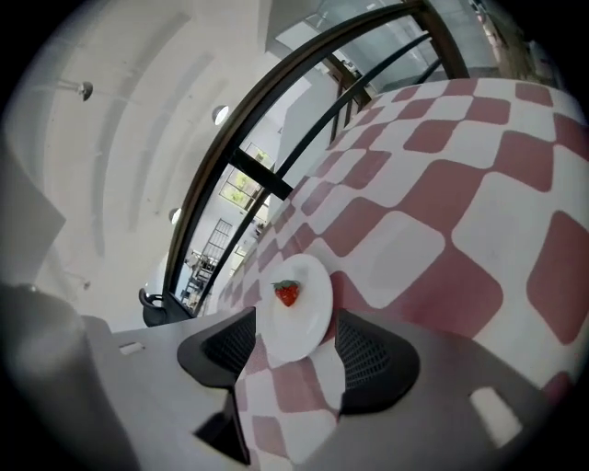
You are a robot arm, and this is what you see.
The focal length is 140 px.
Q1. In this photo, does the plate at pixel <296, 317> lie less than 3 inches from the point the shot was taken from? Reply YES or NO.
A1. NO

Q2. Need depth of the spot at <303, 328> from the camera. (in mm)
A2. 159 millimeters

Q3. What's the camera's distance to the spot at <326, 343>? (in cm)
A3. 12.7 centimeters

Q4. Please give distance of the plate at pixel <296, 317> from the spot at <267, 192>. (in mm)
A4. 420 millimeters

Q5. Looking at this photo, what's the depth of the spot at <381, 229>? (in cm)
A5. 14.0 centimeters

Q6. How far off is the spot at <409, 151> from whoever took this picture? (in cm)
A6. 14.2 centimeters

